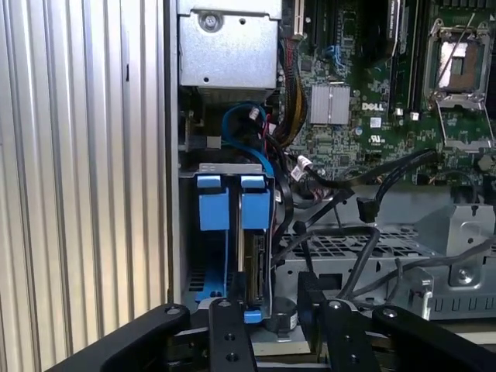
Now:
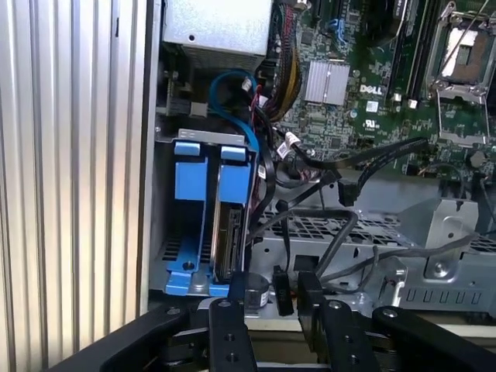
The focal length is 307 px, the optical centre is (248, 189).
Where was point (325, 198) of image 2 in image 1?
[340, 215]
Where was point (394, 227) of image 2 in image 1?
[411, 237]
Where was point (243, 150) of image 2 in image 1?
[262, 178]
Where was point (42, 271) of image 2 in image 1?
[67, 313]
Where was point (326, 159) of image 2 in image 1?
[337, 177]
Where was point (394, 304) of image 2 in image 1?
[422, 315]
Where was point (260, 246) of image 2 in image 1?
[282, 268]
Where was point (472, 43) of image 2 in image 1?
[464, 54]
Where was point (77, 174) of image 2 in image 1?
[98, 214]
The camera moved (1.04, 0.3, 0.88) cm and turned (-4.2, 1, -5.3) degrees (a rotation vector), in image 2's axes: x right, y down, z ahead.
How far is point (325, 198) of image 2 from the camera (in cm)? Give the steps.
In image 1: (340, 215)
Lens distortion: small
With the camera's turn undone = (340, 215) rotated by (4.2, -1, 5.3) degrees = (332, 200)
Disparity in x = 332 - 325 = 7 px, too small to triangulate
Depth by eye ~ 38.0 cm
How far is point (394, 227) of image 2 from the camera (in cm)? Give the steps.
In image 1: (411, 237)
Lens distortion: small
With the camera's turn undone = (411, 237) rotated by (4.2, -1, 5.3) degrees = (399, 228)
Disparity in x = 399 - 394 = 5 px, too small to triangulate
Depth by eye ~ 36.7 cm
